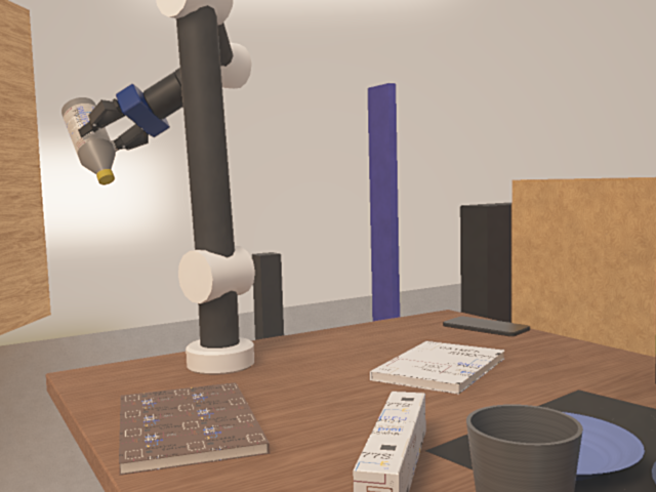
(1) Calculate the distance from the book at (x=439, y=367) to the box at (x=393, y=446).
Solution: About 0.365 meters
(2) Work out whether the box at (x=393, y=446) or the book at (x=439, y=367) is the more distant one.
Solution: The book
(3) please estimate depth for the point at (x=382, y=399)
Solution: About 0.855 meters
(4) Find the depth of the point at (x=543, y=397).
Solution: About 0.848 meters
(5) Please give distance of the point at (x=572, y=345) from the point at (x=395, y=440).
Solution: About 0.591 meters
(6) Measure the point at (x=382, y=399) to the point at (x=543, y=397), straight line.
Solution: About 0.203 meters
